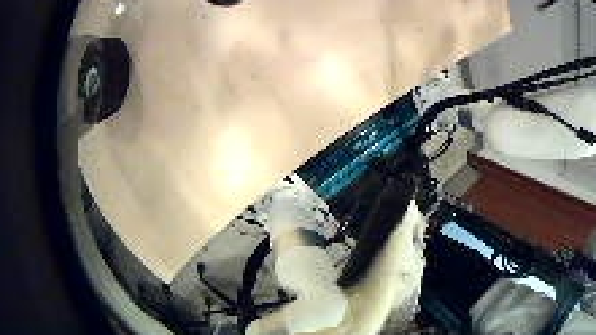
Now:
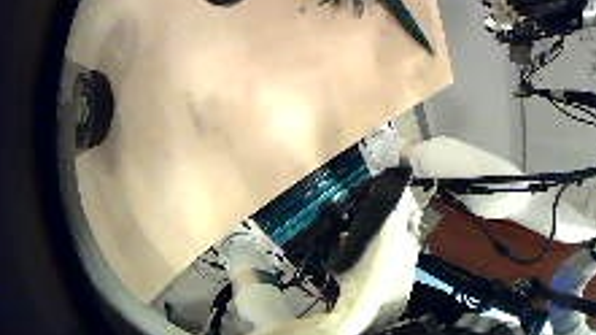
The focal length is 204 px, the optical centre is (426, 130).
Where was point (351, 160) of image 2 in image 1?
[404, 109]
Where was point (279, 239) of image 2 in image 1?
[324, 193]
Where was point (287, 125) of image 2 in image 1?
[334, 70]
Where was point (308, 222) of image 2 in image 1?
[354, 177]
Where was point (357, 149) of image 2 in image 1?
[410, 98]
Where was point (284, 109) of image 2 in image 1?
[331, 52]
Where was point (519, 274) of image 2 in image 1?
[560, 240]
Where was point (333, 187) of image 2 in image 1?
[384, 138]
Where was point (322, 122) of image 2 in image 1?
[373, 67]
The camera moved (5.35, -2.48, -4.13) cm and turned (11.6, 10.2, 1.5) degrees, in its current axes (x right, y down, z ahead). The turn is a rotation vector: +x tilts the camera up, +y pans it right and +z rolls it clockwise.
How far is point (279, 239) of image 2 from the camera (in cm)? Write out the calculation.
Match in image 1: (324, 193)
Lens distortion: too large to triangulate
Depth ≈ 38.9 cm
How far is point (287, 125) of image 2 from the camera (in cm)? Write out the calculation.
Match in image 1: (334, 70)
Lens distortion: too large to triangulate
Depth ≈ 35.9 cm
